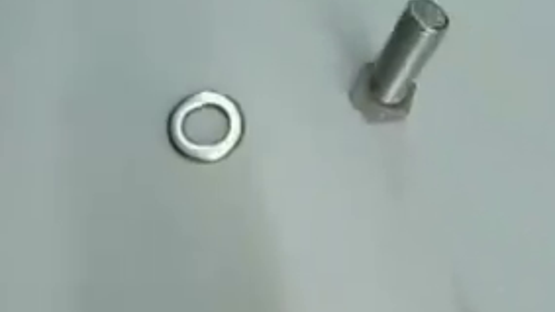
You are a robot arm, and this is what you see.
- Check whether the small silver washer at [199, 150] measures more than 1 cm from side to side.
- Yes.
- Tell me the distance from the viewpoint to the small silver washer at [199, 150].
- Somewhere near 18.6 cm.
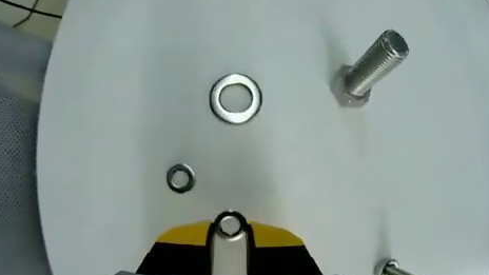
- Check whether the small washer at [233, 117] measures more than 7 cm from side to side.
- No.
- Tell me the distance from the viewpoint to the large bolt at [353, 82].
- Somewhere near 13.1 cm.
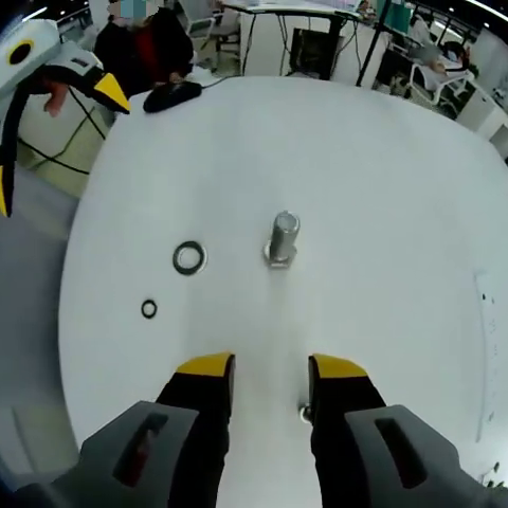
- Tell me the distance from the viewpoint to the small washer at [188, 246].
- Somewhere near 21.9 cm.
